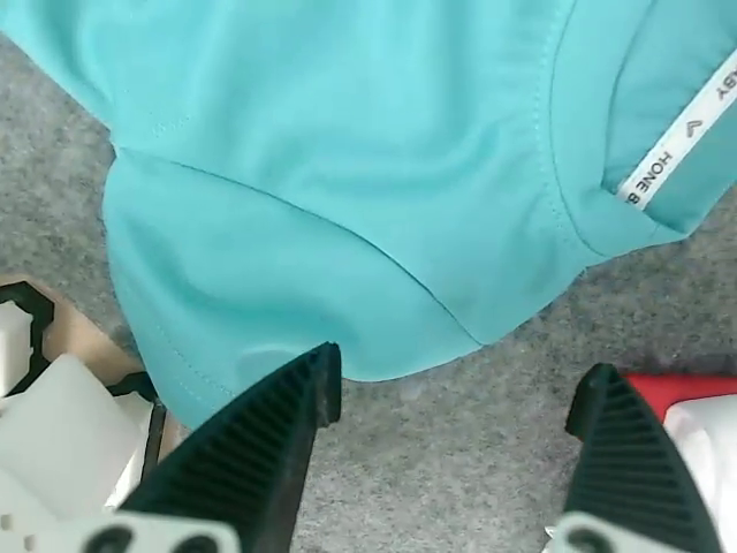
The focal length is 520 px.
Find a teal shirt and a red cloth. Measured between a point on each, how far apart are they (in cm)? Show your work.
Teal shirt: at (346, 209), depth: about 17.4 cm
Red cloth: at (679, 391), depth: about 18.8 cm
Difference across the image: about 13.5 cm
Depth difference = 18.8 - 17.4 = 1.4 cm
Straight-line distance = sqrt(difference across the image^2 + depth difference^2) = sqrt(13.5^2 + 1.4^2) = 13.6 cm
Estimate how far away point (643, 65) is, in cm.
15.9
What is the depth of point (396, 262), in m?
0.183
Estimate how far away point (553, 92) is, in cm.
16.1
